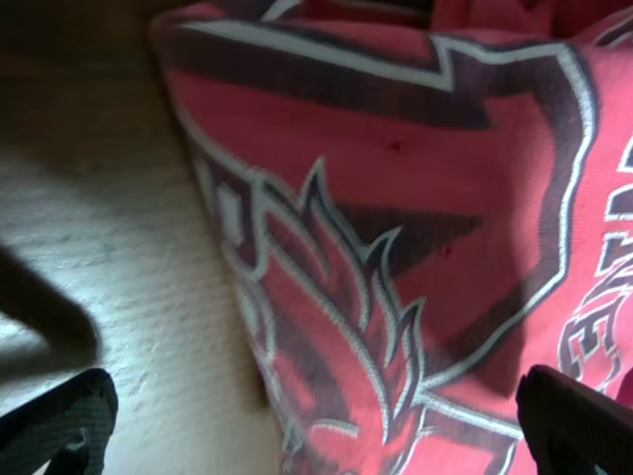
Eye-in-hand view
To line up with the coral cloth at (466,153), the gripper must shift right.
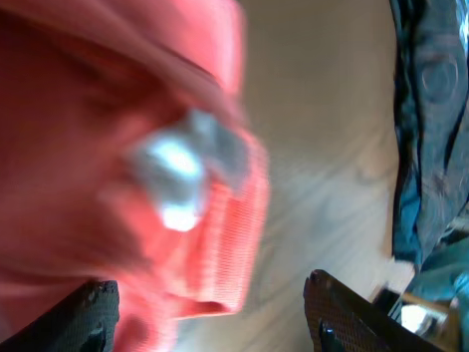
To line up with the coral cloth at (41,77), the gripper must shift left.
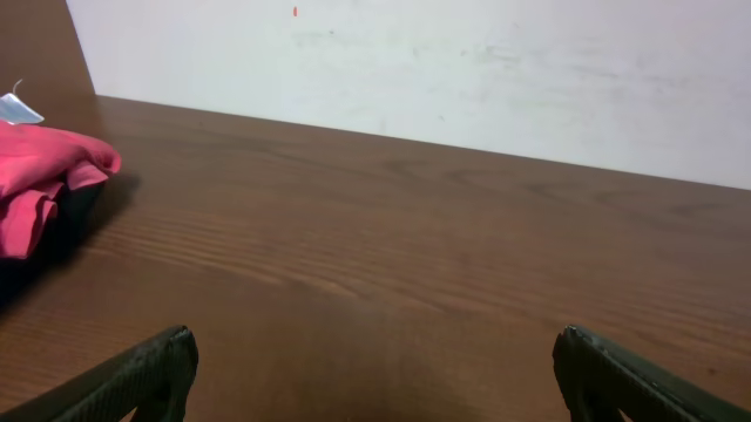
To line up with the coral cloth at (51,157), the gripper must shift left.
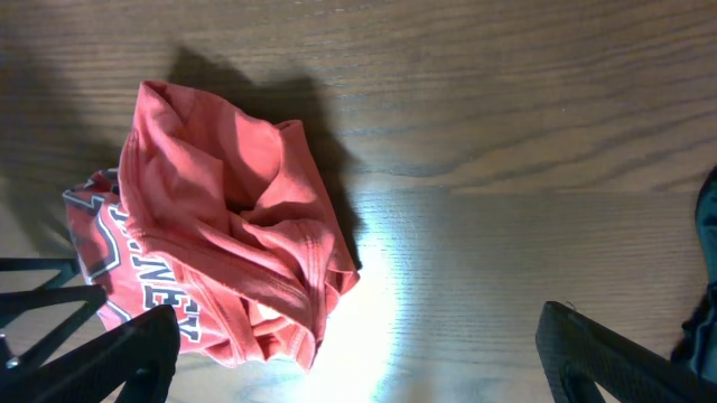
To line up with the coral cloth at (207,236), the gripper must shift left.
